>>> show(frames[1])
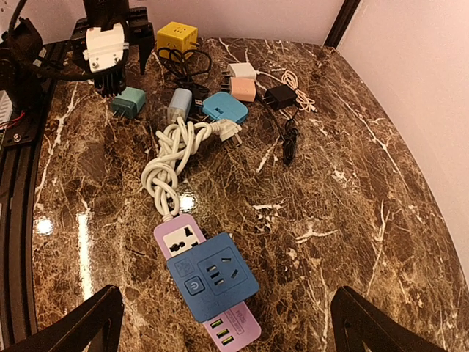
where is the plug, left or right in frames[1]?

Left.

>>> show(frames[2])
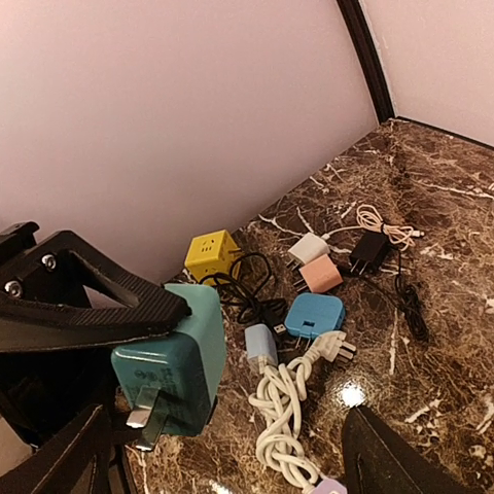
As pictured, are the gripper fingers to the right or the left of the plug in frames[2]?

Left.

